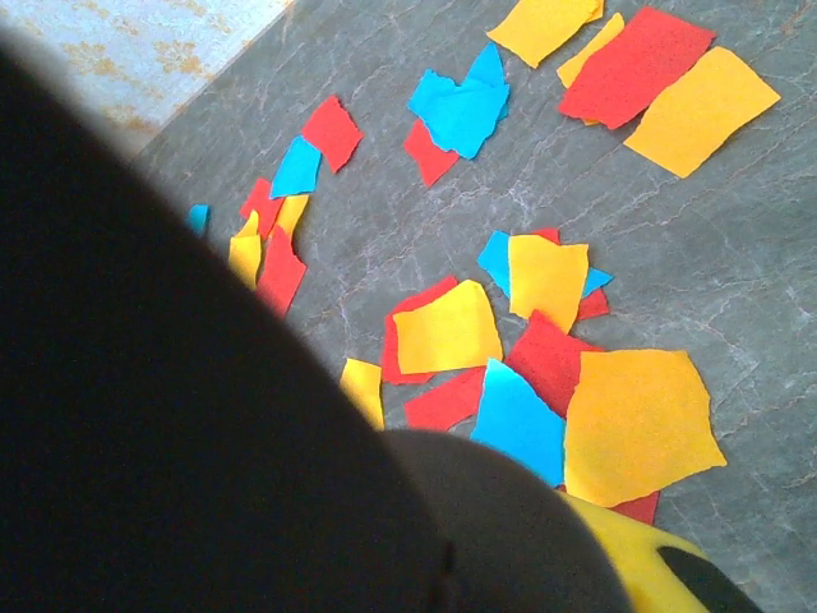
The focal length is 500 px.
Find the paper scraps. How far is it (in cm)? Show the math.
Pixel: (447, 330)
Edge pixels: (435, 299), (453, 369)
Span in pixels = √((453 - 435)² + (369 - 299)²) = 72 px
Physical span ≈ 4.4 cm
Depth = focal length × physical span / span in pixels = 500 × 4.4 / 72 = 30.6 cm
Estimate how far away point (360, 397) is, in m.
0.329
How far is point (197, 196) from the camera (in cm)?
53.2
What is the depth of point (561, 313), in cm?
25.3
